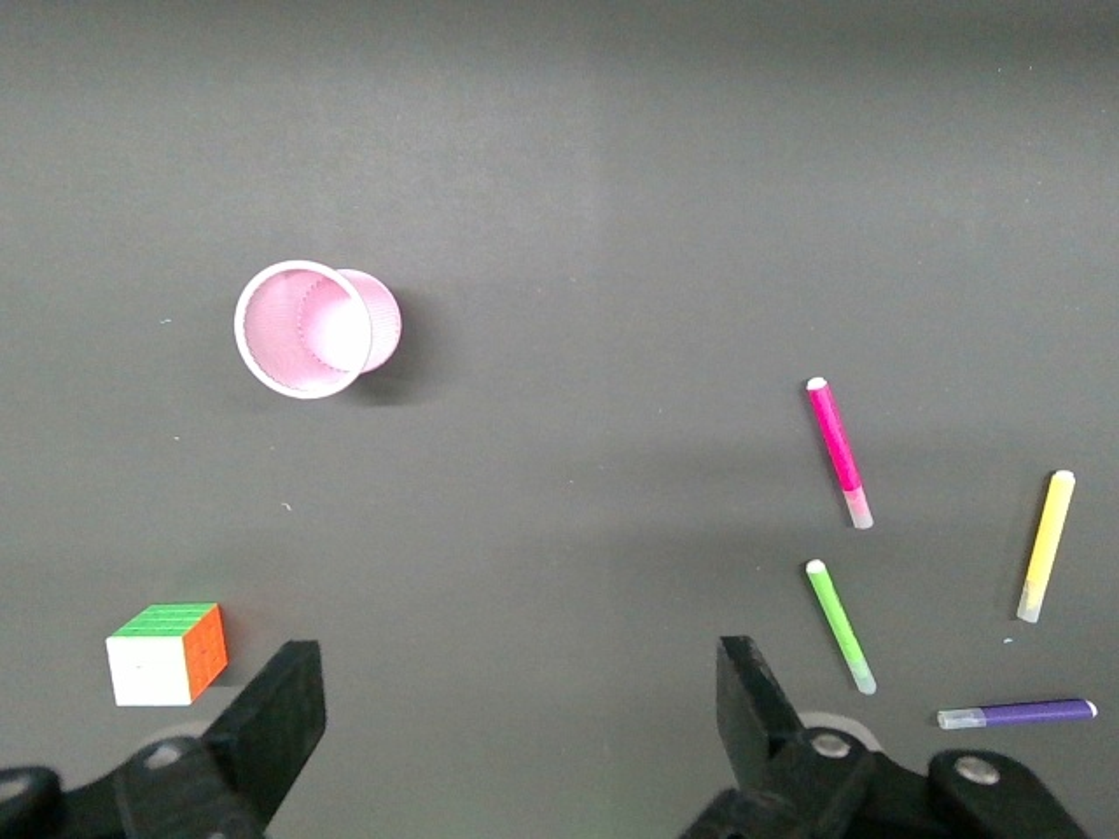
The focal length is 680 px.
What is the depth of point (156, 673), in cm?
53.8
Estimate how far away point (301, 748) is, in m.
0.137
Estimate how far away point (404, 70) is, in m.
0.498
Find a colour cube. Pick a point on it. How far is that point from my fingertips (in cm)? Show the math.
Where the fingertips would meet: at (522, 683), depth ≈ 16.4 cm
Colour cube: at (168, 651), depth ≈ 53.3 cm
Ahead = object depth − fingertip depth = 53.3 − 16.4 = 36.9 cm
Right of the fingertips ≈ -30.4 cm
Down from the fingertips ≈ 11.6 cm
Total distance = √(ahead² + right² + down²) = √(36.9² + (-30.4)² + 11.6²) = 49.2 cm
